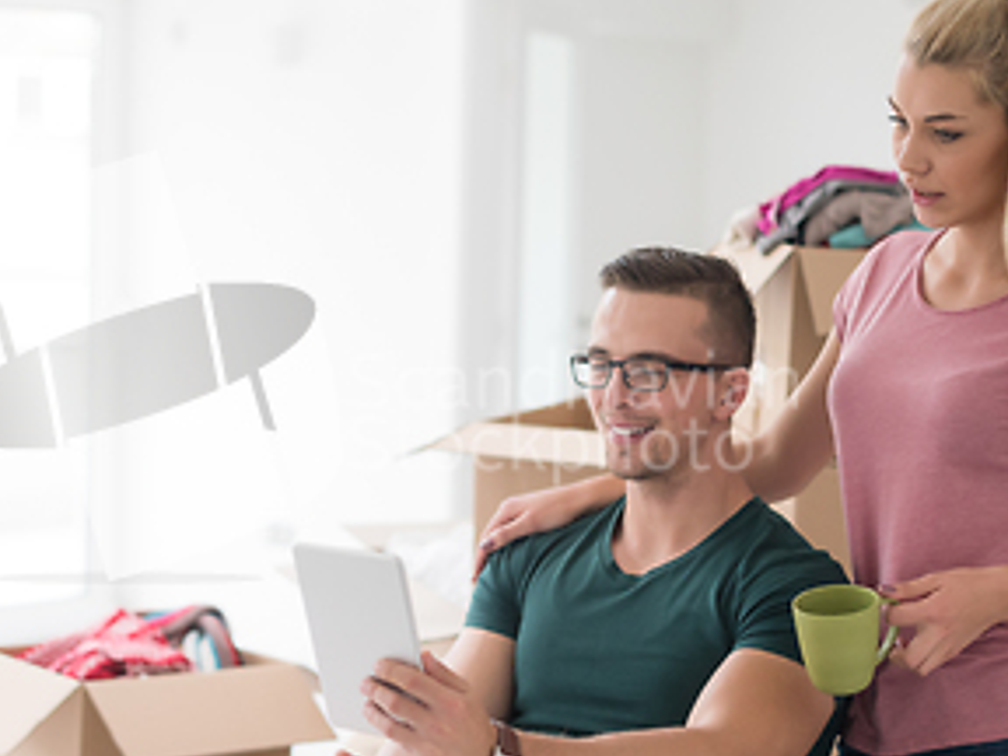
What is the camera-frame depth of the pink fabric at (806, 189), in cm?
259.0
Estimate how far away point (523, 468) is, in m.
2.562
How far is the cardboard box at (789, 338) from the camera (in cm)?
248.0
